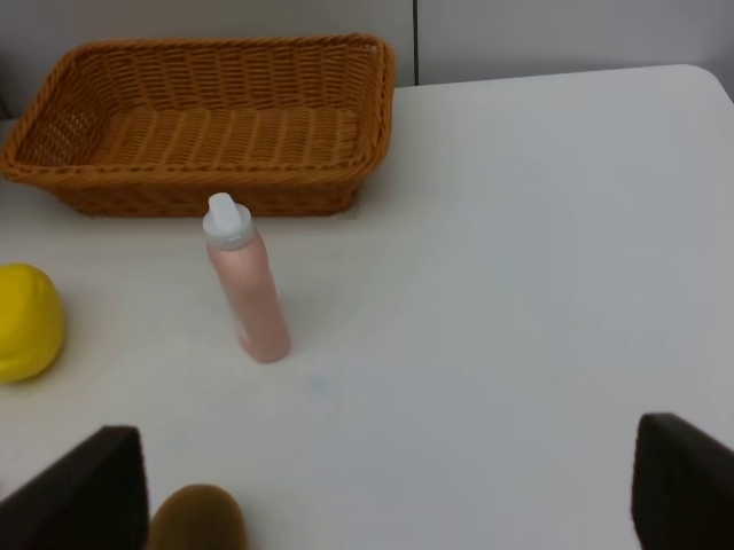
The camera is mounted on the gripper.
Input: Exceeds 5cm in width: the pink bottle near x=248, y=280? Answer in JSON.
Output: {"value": false}
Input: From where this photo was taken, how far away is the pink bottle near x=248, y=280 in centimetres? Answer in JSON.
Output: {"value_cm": 40.3}
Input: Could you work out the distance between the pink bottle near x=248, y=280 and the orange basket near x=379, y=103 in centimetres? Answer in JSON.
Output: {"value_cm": 22.5}
